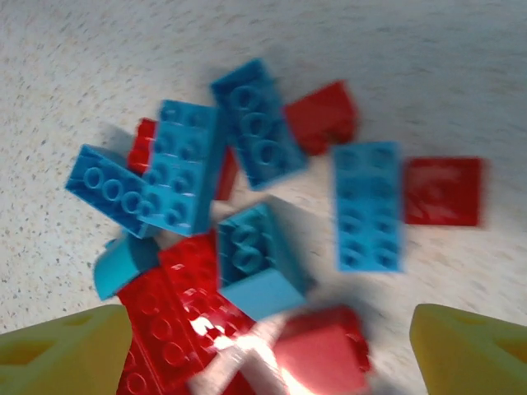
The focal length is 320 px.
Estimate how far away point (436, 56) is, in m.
0.165
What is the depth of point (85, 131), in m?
0.225
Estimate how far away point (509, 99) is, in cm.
15.7
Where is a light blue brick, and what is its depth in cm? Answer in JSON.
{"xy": [251, 259], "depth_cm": 16.7}
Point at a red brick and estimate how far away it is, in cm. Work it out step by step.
Location: (325, 346)
Opposite edges: (277, 367), (367, 344)
Span in pixels = sqrt((367 - 277)^2 + (367 - 344)^2) = 93 px
Actual span ≈ 4.6 cm
Depth = focal length * actual span / span in pixels = 320 * 4.6 / 93 = 15.8 cm
